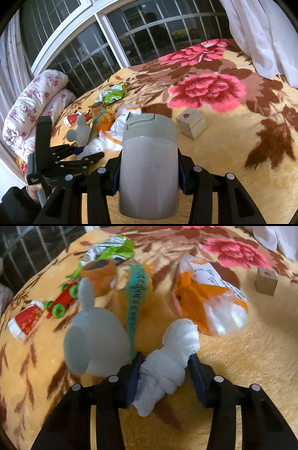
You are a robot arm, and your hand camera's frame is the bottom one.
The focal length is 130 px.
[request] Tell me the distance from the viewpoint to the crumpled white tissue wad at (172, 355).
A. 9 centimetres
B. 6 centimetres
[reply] A.
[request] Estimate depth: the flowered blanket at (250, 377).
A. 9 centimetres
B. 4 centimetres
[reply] A.
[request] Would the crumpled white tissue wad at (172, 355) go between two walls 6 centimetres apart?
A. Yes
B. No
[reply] A.
